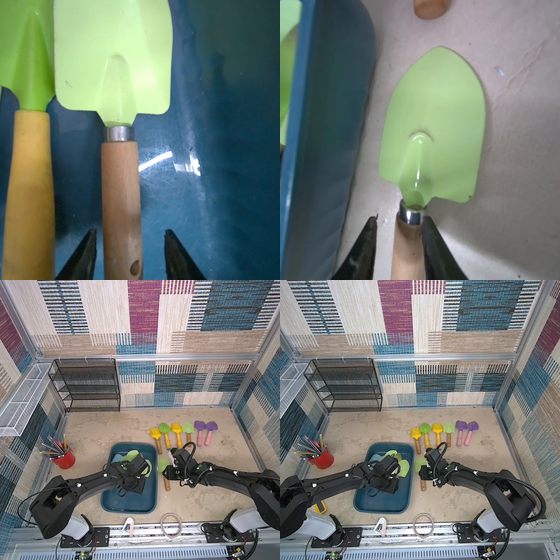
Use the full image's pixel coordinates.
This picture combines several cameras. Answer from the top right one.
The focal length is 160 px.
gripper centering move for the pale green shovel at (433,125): 0.021 m right, 0.048 m up
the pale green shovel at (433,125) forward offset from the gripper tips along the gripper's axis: 0.034 m
